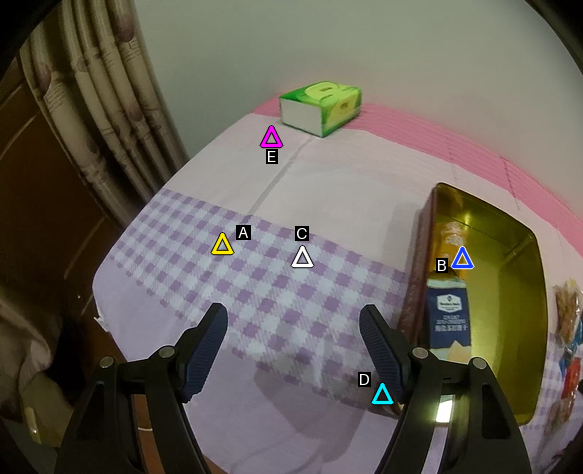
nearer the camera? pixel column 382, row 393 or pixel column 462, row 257 Pixel column 382, row 393, by the look of it.
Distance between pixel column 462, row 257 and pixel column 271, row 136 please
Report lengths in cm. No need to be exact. Somewhere around 34 centimetres.
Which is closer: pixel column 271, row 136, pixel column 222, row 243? Pixel column 222, row 243.
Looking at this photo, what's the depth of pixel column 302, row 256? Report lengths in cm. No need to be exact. 22 centimetres.
